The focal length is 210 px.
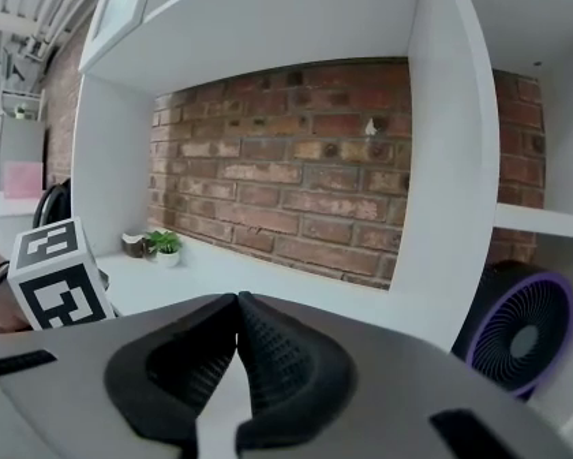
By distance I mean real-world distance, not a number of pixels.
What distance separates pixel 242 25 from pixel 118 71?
364mm

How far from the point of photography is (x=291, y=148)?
47.6 centimetres

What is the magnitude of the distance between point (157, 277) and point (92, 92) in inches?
20.87

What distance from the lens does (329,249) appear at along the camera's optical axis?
1.632 feet

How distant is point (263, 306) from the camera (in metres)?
0.097

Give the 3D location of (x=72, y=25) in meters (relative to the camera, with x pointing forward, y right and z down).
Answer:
(0.742, -2.148, -2.100)

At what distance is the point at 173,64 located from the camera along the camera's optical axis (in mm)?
326

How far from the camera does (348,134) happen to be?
1.416ft

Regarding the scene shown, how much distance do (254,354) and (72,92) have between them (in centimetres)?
214.5

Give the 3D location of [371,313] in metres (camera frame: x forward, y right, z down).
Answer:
(0.398, 0.166, 0.162)

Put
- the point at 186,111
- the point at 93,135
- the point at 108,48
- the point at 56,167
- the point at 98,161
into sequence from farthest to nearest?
1. the point at 56,167
2. the point at 186,111
3. the point at 98,161
4. the point at 93,135
5. the point at 108,48

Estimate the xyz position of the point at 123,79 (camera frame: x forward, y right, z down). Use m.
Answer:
(0.350, -0.428, -0.397)

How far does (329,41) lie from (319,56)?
5.3 centimetres

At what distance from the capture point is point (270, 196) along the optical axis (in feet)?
1.696

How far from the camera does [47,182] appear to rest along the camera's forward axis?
127.0 centimetres

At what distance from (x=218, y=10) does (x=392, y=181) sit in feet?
1.478

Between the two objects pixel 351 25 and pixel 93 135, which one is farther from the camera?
pixel 93 135

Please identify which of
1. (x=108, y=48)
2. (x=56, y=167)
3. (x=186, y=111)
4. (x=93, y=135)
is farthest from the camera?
(x=56, y=167)

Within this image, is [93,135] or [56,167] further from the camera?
[56,167]

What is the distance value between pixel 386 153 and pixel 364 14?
0.893 feet

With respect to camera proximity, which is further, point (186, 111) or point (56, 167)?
point (56, 167)

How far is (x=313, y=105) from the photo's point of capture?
1.436ft

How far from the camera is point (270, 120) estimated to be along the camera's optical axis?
475mm
